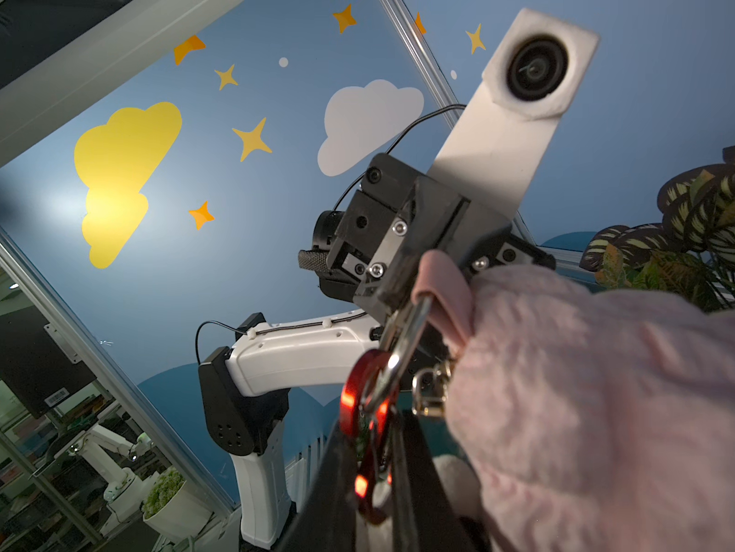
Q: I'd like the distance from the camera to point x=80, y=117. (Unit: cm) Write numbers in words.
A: sixty-eight centimetres
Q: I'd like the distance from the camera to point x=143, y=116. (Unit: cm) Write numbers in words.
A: seventy centimetres
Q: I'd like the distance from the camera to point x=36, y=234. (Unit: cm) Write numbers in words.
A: seventy centimetres
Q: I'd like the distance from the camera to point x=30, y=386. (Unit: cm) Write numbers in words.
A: seventy centimetres
